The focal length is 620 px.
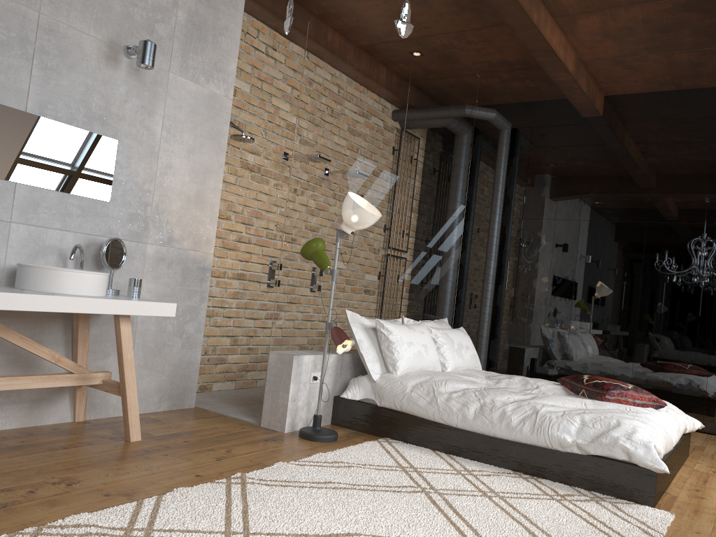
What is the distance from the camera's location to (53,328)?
3500 millimetres

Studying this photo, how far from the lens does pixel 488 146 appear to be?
7384mm

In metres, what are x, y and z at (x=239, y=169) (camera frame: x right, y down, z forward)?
(-1.00, -0.83, 5.21)

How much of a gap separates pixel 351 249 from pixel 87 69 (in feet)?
7.18

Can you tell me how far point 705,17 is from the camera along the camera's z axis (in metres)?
4.79

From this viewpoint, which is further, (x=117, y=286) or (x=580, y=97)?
(x=580, y=97)

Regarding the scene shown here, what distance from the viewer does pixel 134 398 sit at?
3.38 metres

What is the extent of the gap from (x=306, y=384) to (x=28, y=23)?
2.62 metres

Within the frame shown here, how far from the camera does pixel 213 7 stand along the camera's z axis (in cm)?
430

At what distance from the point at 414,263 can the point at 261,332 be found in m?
1.52

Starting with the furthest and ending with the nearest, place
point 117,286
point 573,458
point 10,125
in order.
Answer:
point 117,286 → point 573,458 → point 10,125

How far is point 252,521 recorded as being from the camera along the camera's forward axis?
2.41m

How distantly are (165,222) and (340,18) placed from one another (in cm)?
192

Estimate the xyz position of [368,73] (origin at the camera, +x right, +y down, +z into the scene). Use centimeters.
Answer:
(8, -152, 482)

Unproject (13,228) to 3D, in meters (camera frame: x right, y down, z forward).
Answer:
(-1.82, -0.21, 3.28)

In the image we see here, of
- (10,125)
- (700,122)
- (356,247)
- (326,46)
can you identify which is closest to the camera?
(10,125)

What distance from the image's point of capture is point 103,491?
2.57 m

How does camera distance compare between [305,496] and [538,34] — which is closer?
[305,496]

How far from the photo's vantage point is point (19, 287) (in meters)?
3.08

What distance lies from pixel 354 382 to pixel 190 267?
1.39 meters

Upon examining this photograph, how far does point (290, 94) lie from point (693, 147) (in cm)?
401

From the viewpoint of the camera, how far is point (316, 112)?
431cm

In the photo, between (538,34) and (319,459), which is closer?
(319,459)
